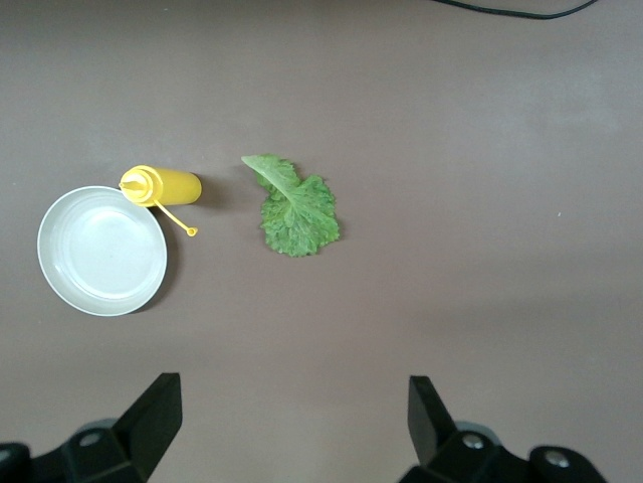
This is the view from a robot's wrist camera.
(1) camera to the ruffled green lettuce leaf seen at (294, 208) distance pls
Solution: 564mm
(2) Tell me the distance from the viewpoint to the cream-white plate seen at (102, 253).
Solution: 597mm
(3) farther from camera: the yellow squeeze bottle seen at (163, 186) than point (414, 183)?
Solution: no
